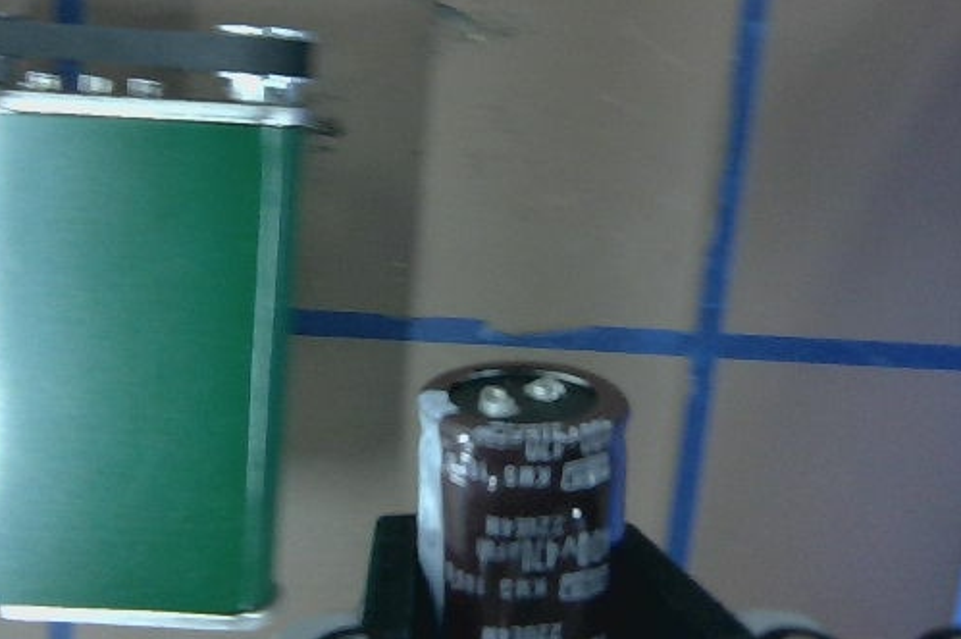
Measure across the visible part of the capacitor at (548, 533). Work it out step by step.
Actual span ≈ 3.0 cm
Opposite edges: (418, 533), (623, 533)
Span in the image = 623 − 418 = 205 px
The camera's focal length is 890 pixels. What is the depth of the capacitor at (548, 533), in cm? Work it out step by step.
Distance from the camera = focal length × actual span / span in the image = 890 × 3.0 / 205 = 13.0 cm
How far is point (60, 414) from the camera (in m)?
0.264
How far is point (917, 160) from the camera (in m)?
0.321
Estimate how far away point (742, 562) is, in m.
0.348
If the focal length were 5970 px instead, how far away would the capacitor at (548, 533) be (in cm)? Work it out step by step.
Distance from the camera = focal length × actual span / span in the image = 5970 × 3.0 / 205 = 87.4 cm
